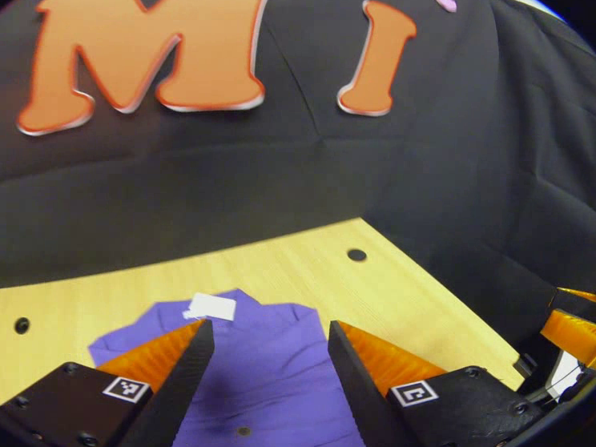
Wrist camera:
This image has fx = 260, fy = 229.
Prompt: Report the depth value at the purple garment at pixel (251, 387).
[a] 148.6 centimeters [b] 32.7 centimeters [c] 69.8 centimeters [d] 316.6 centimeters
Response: b

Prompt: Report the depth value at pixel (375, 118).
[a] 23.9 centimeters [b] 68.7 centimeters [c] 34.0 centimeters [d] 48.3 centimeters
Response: d

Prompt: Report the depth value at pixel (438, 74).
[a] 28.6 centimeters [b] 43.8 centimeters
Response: b

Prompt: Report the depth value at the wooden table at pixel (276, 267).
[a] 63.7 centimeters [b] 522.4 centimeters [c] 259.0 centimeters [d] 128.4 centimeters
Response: a

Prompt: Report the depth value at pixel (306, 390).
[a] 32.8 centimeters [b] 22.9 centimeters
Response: a

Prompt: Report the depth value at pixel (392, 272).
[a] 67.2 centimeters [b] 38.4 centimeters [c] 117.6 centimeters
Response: a

